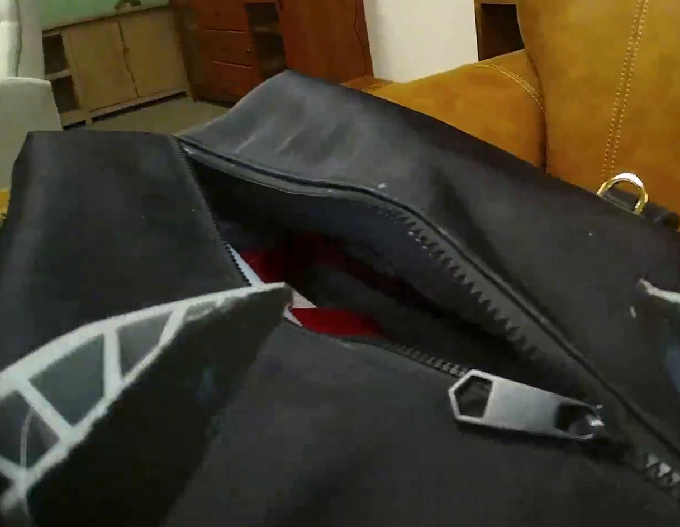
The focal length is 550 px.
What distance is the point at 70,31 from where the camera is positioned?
3.506 meters

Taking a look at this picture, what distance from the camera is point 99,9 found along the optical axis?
12.388ft

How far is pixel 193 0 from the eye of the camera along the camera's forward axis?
10.691 ft

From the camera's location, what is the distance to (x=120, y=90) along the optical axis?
3.824 meters

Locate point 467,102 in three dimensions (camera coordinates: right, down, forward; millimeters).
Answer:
(155, -198, 653)

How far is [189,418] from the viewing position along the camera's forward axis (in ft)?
0.316

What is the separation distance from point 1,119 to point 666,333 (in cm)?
274.9

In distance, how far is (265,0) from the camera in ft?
8.481

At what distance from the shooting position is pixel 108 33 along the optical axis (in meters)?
3.627

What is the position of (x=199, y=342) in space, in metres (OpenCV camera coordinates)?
(-0.024, 0.013, 0.098)

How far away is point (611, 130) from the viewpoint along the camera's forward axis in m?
0.549

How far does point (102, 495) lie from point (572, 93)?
64.4 centimetres

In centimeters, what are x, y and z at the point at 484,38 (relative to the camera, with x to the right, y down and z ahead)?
(47.4, -76.0, 172.8)

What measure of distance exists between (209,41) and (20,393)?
355.5cm

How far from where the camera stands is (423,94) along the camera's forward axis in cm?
66.7

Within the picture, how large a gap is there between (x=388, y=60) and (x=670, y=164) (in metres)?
2.288
